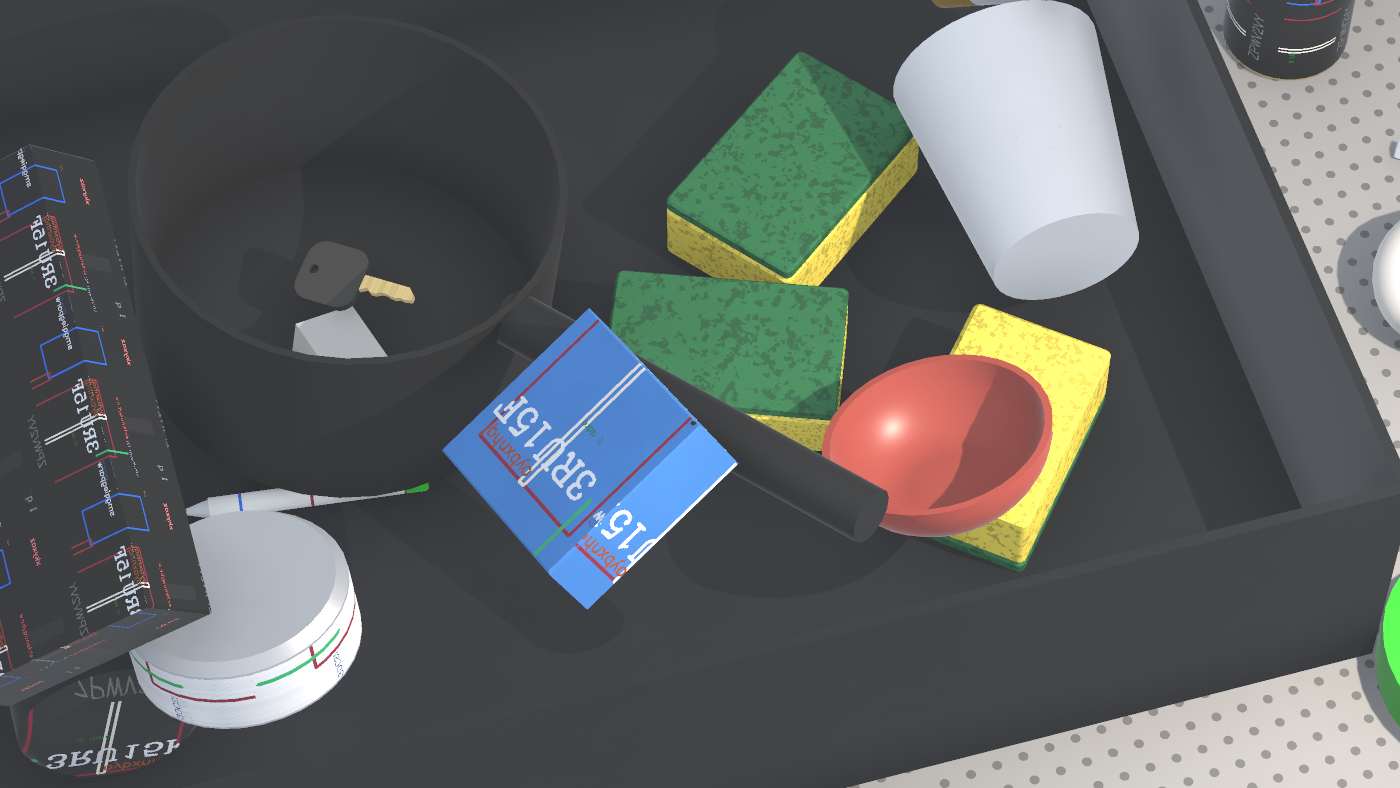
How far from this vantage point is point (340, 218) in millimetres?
1775

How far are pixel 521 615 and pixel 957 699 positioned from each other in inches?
7.21

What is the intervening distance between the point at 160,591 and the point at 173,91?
252mm

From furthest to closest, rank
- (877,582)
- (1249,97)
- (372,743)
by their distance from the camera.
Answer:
(1249,97), (877,582), (372,743)

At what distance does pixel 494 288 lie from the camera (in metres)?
1.76

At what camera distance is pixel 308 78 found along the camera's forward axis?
174.2 cm

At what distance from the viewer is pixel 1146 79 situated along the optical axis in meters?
1.79

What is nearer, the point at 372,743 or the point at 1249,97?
the point at 372,743

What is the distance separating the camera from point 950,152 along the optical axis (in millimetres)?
1711

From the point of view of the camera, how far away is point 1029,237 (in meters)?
1.68

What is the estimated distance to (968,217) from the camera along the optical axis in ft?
5.61

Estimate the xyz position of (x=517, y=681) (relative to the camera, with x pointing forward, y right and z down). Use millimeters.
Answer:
(1671, -71, 111)

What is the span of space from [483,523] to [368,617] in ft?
0.20

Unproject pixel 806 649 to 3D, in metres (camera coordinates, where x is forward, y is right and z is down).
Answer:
(1.550, 0.038, 0.092)

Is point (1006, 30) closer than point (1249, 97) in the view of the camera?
Yes

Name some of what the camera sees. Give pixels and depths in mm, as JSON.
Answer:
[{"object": "bowl", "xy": [945, 441], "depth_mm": 1682}, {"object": "pot", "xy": [425, 220], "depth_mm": 1778}]

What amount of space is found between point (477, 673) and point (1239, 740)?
0.966ft

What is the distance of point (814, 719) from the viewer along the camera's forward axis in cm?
159.5
